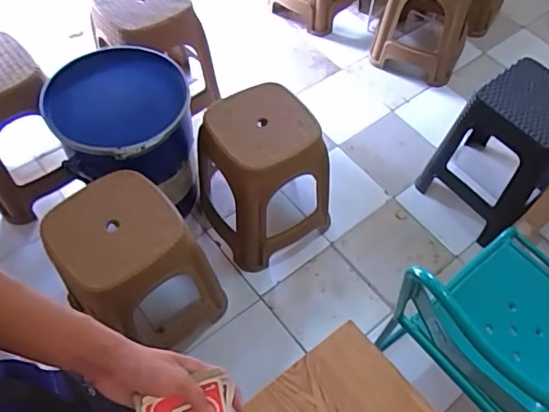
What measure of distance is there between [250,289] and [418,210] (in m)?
0.630

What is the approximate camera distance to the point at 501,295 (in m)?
1.063

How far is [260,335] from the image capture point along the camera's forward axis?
1446 mm

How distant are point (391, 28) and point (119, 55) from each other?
98.3 centimetres

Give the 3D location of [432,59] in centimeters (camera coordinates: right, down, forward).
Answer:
(62.4, -57.8, 191.9)

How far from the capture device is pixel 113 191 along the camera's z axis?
3.868 ft

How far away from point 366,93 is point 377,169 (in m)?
0.383

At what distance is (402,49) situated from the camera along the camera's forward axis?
6.399 feet

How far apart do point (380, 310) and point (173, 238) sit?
68.2 cm

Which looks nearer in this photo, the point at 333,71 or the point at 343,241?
the point at 343,241

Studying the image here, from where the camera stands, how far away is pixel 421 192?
5.593 feet

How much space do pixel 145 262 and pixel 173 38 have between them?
0.754 metres

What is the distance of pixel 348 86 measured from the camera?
1.984 meters

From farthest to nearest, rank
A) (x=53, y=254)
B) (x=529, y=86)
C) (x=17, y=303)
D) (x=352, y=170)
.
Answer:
(x=352, y=170) > (x=529, y=86) > (x=53, y=254) > (x=17, y=303)

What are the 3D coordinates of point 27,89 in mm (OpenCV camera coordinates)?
(-654, -311, 1374)

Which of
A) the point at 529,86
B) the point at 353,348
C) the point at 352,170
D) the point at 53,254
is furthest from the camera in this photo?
the point at 352,170

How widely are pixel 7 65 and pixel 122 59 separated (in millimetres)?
290

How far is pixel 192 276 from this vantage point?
1.233m

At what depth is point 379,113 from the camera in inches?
74.89

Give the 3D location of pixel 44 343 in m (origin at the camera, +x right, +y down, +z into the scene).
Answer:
(-0.214, 0.129, 0.484)

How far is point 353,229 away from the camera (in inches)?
63.81

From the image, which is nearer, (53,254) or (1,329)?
(1,329)

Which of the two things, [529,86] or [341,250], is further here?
[341,250]
